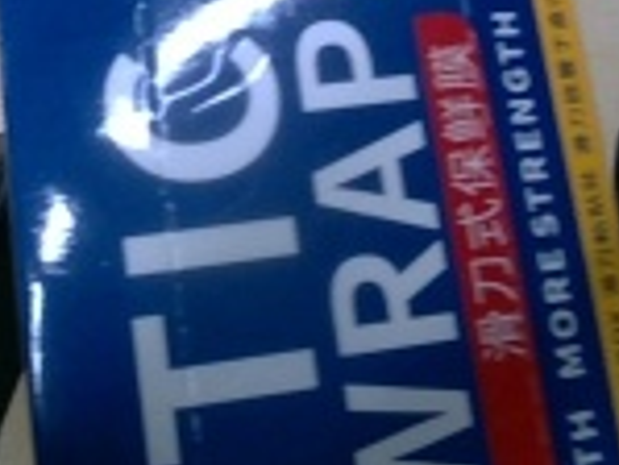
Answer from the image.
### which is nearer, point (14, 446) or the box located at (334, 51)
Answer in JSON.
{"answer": "box located at (334, 51)"}

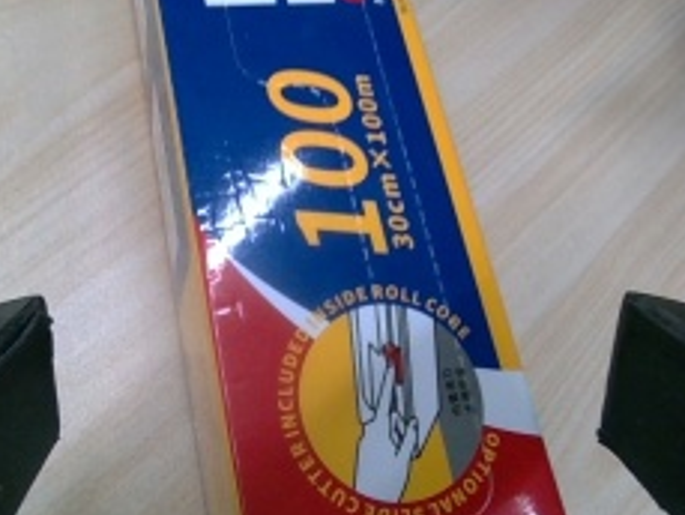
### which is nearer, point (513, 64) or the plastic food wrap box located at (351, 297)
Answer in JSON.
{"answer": "plastic food wrap box located at (351, 297)"}

